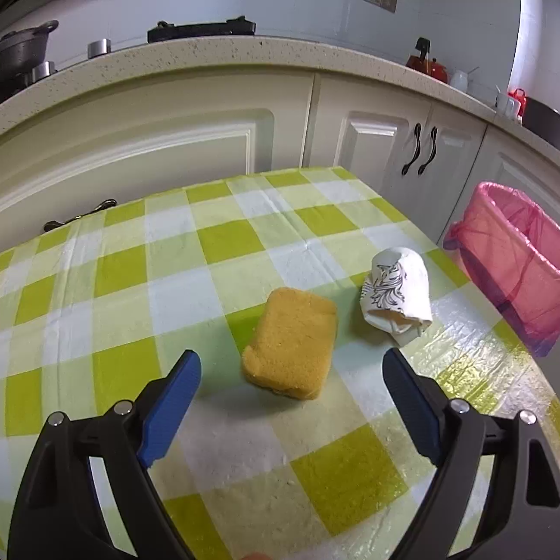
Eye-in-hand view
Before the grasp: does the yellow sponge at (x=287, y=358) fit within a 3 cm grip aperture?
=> No.
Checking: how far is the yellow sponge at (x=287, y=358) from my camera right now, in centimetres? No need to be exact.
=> 15
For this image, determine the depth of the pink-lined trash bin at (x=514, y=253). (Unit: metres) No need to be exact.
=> 0.21
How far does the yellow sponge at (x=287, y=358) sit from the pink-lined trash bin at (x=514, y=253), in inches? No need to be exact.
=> 11
